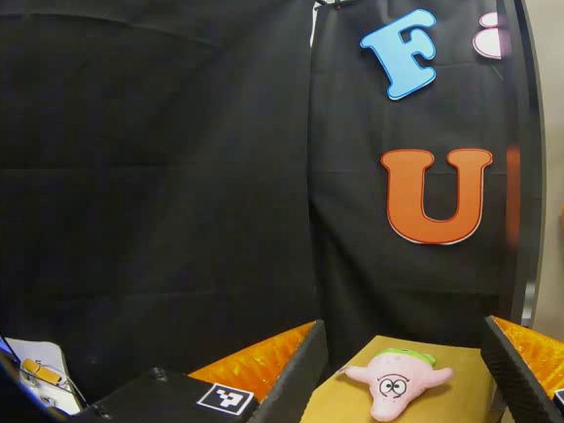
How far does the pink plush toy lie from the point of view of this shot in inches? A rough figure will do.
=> The pink plush toy sits 19 inches from the camera.
